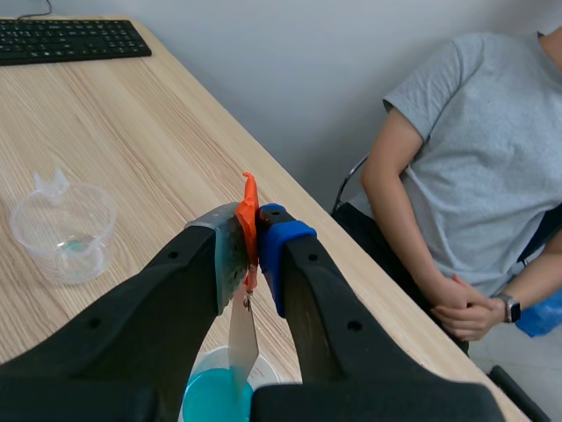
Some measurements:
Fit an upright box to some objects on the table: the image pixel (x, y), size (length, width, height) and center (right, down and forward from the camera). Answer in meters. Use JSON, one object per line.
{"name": "clear plastic cup", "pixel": [66, 228], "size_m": [0.096, 0.096, 0.092], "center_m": [-0.232, 0.028, 0.382]}

